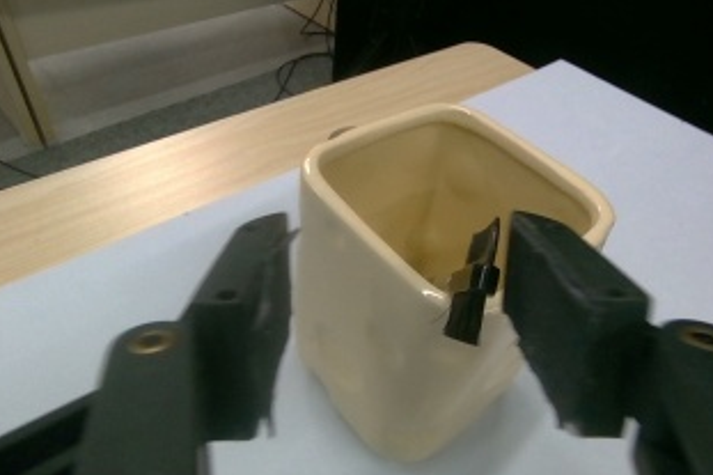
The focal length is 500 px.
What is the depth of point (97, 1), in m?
1.202
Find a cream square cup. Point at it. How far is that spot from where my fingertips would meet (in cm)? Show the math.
Where the fingertips would meet: at (393, 253), depth ≈ 11.4 cm
Cream square cup: at (429, 170), depth ≈ 20.7 cm
Forward = object depth - fingertip depth = 20.7 - 11.4 = 9.3 cm
Right of the fingertips ≈ 2.3 cm
Down from the fingertips ≈ -2.8 cm
Distance = sqrt(forward^2 + right^2 + down^2) = sqrt(9.3^2 + 2.3^2 + (-2.8)^2) = 10.0 cm
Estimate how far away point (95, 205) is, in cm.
31.1
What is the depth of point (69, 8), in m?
1.171
